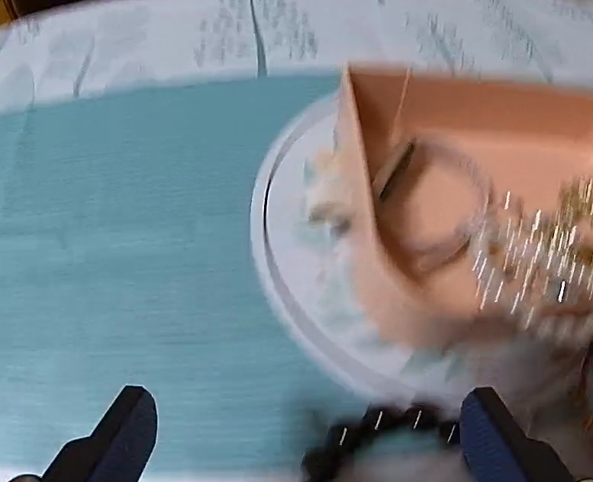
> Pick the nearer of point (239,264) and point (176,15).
point (239,264)
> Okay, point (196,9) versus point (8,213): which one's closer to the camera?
point (8,213)
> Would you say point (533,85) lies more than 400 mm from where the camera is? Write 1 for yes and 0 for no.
0
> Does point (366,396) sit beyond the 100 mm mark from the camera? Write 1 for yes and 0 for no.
1
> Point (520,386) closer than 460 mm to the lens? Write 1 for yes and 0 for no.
1
